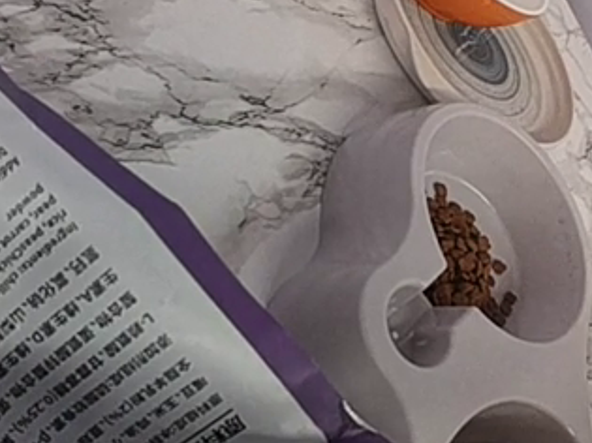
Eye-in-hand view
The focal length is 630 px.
**Question:** Checking: how far is the point at (124, 308) from my camera right now?
**Answer:** approx. 0.117 meters

**Question:** i need the depth for the point at (123, 107)
**Answer:** approx. 0.269 meters

**Question:** I'd like to know which is nearer the camera: the point at (421, 102) or the point at (267, 104).
**Answer:** the point at (267, 104)

**Question:** Please give distance of the point at (365, 124) from the point at (124, 308).
**Answer:** approx. 0.251 meters

**Question:** the camera and the point at (365, 124) more than 0.2 meters apart?
**Answer:** yes

**Question:** Let me know the depth of the point at (275, 207).
**Answer:** approx. 0.293 meters

**Question:** distance camera the point at (442, 109)
**Answer:** approx. 0.305 meters

**Question:** Taking depth into account, what's the distance between the point at (275, 207) and the point at (421, 102)?
**Answer:** approx. 0.143 meters

